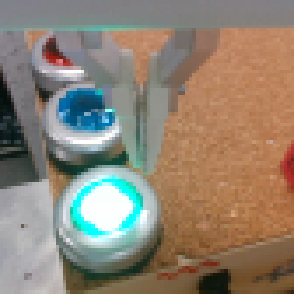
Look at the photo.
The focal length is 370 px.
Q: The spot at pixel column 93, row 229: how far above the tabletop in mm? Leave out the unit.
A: 39
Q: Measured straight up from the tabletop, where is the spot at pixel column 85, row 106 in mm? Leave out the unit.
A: 46
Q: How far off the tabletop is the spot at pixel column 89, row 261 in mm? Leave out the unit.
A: 28
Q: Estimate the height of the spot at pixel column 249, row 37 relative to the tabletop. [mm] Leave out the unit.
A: 0
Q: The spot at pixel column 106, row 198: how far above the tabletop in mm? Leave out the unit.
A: 42
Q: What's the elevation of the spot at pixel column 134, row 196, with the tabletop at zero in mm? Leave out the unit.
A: 41
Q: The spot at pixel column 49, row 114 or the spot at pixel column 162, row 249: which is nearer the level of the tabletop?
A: spot at pixel column 162, row 249
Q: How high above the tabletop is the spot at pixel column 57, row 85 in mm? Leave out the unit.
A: 25
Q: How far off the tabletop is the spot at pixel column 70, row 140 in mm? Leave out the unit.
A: 39
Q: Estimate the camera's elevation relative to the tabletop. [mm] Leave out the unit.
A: 249
